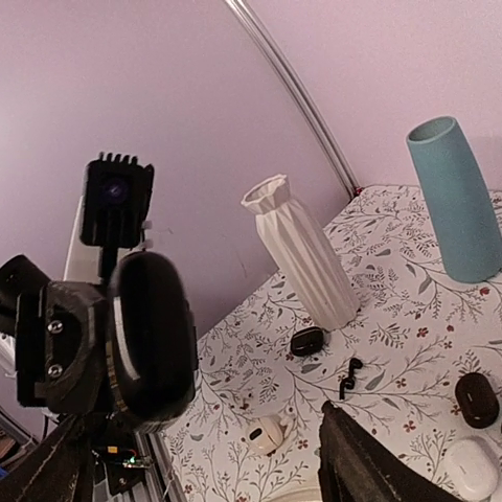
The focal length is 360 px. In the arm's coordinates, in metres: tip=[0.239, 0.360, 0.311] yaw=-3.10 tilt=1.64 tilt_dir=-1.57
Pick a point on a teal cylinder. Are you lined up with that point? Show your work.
Teal cylinder: pixel (457, 199)
Spot straight below the gripper: (204, 431)
Offset right in the picture ≈ 0.254 m
Offset up in the picture ≈ 0.271 m
Picture right, in the arm's axes = (cos(yaw), sin(yaw)) = (cos(-3.10), sin(-3.10)) = (-0.999, -0.042)
Picture up, in the arm's axes = (-sin(yaw), cos(yaw)) = (0.042, -0.999)
Move = offset right × picture right + offset up × picture up = 0.254 × (-0.999, -0.042) + 0.271 × (0.042, -0.999) = (-0.242, -0.281) m
Target = tip + move = (0.239, 0.360) + (-0.242, -0.281) = (-0.003, 0.079) m
Length of the move = √((-0.242)² + (-0.281)²) = 0.371 m
Lined up (within 0.02 m)? 0.371 ≥ 0.02, so no
